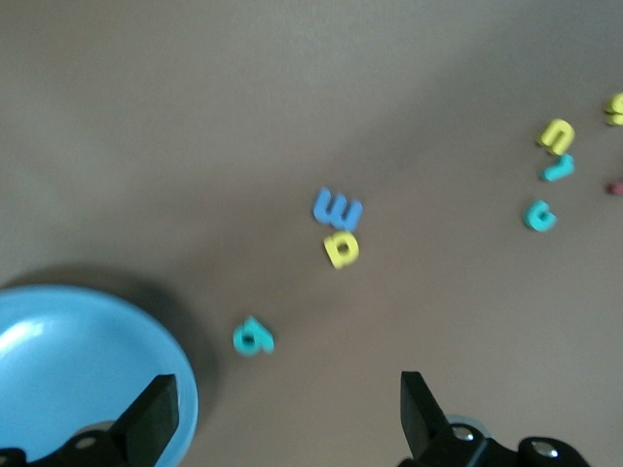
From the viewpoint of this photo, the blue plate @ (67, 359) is 11.5 inches away.
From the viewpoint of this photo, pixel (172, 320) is 11.9 inches away.
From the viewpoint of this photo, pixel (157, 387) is 5.4 inches away.
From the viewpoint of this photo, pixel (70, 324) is 11.2 inches away.
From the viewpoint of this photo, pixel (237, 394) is 13.0 inches away.
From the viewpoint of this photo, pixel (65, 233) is 10.6 inches away.
